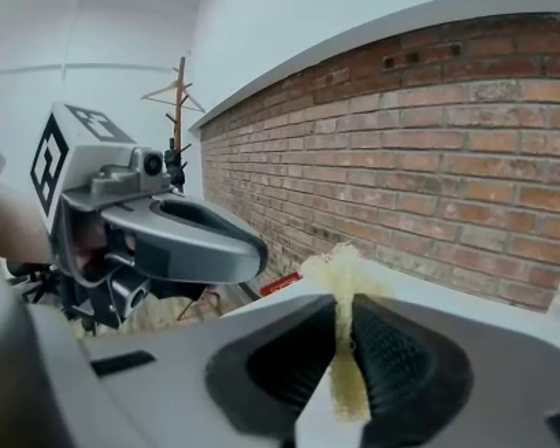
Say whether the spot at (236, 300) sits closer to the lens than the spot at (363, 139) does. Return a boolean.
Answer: False
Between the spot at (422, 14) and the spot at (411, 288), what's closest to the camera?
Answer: spot at (422, 14)
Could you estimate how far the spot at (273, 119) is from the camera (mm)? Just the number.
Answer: 995
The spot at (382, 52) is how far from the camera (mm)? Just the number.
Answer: 431
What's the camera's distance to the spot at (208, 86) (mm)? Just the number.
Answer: 1461
